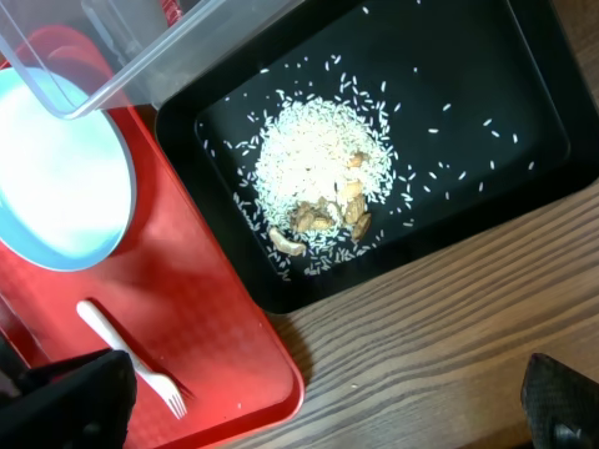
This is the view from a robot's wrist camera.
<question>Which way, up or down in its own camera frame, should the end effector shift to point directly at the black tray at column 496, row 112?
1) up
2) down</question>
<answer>1</answer>
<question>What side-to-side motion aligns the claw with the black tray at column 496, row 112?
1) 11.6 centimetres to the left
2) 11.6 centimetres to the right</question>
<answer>2</answer>
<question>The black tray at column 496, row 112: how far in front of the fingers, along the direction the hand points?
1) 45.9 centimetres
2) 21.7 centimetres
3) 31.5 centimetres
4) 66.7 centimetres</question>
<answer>2</answer>
